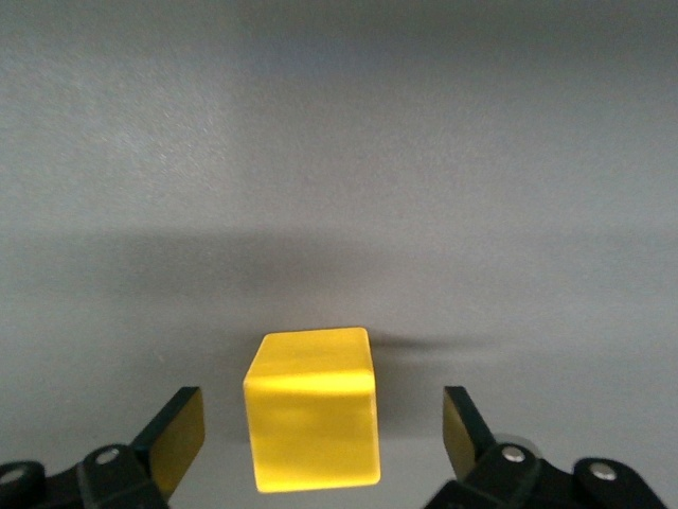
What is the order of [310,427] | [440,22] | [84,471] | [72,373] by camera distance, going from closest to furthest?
1. [84,471]
2. [310,427]
3. [440,22]
4. [72,373]

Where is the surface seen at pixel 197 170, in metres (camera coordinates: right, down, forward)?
(-0.066, -0.039, 0.187)

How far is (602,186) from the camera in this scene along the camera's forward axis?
193mm

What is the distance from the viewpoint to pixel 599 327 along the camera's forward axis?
8.10 inches

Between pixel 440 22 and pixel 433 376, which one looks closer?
pixel 440 22

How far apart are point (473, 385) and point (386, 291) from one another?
68mm

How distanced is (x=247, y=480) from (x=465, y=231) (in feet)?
0.56

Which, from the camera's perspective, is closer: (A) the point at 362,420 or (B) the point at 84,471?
(B) the point at 84,471

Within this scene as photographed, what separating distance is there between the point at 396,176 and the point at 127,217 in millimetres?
127

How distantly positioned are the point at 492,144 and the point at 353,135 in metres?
0.06

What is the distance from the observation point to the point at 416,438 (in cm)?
21.4

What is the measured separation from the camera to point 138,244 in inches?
7.58

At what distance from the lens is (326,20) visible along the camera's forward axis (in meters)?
0.18

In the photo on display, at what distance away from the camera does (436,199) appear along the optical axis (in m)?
0.19

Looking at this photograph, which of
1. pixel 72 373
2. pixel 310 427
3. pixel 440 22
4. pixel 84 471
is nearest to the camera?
pixel 84 471

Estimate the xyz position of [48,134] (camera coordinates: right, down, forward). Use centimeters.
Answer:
(-13.2, -5.5, 18.3)

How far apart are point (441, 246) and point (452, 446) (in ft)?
0.30

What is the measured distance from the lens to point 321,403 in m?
0.15

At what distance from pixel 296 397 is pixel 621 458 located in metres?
0.19

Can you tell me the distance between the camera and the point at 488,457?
0.10 m

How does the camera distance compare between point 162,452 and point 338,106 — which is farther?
point 338,106

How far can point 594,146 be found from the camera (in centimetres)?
19.0

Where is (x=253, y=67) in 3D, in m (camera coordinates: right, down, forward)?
(-0.039, -0.083, 0.180)
